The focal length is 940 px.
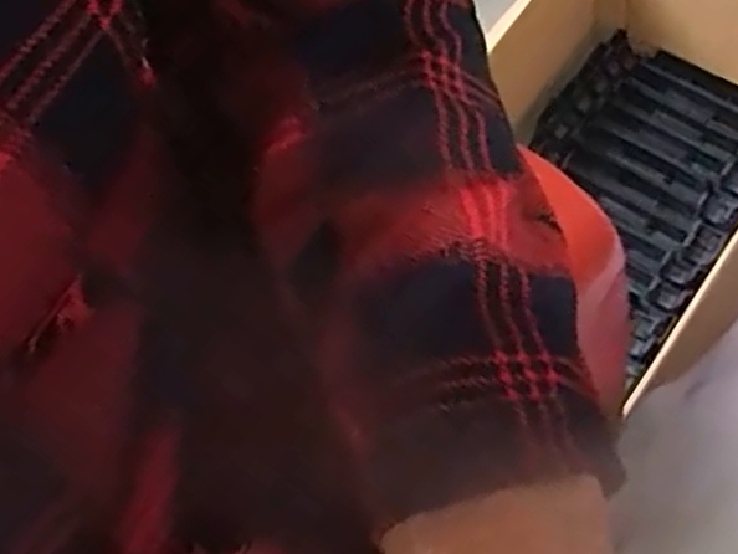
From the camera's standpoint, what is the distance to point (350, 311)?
227 millimetres

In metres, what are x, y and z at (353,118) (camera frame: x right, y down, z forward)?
(-0.003, -0.042, 0.246)

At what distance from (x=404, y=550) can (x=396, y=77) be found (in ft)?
0.399

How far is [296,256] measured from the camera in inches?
9.87

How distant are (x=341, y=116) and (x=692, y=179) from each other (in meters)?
0.619

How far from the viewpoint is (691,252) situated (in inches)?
30.15

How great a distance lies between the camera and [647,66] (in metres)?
0.847

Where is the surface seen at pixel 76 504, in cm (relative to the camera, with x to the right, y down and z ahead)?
(-6.1, 4.7, 21.7)

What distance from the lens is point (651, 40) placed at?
0.835 m

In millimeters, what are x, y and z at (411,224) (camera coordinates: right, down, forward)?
(11, -13, 227)

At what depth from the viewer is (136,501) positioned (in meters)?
0.238

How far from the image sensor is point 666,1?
775 millimetres

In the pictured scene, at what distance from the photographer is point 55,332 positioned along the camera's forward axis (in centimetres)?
20.8

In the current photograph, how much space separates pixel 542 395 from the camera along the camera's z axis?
0.214 metres
